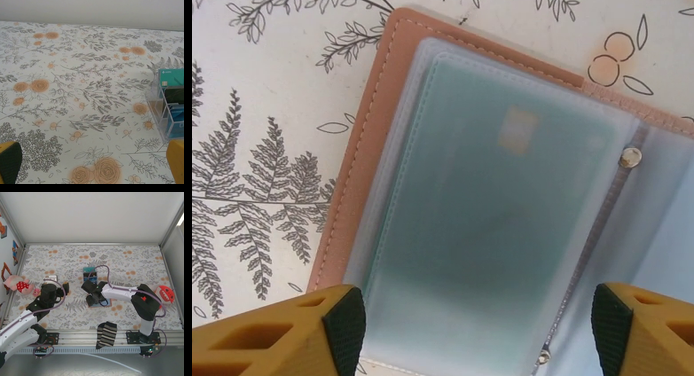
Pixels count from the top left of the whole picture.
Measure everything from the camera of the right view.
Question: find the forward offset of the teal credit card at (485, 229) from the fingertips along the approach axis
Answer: About 1.7 cm along the axis.

